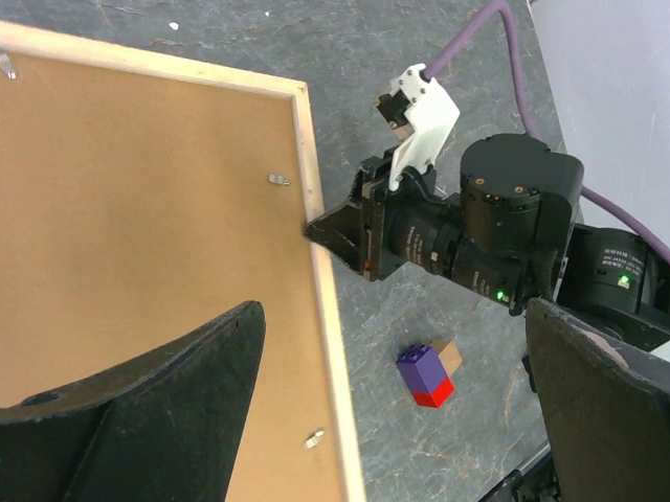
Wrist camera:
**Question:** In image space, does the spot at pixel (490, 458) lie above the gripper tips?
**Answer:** No.

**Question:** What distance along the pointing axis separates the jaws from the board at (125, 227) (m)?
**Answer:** That'd be 0.147 m.

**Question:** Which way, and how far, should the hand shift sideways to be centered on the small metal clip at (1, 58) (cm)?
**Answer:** Just about 26.4 cm to the left.

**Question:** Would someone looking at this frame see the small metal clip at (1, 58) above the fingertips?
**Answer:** Yes.

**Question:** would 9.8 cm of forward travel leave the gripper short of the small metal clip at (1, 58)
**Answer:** Yes.

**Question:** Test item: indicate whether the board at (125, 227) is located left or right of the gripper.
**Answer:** Confirmed: left.

